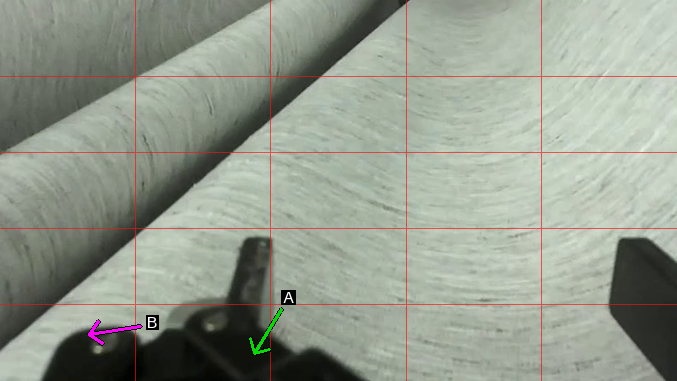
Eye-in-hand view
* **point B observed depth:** 10.9 cm
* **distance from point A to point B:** 2.9 cm
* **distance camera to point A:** 10.6 cm
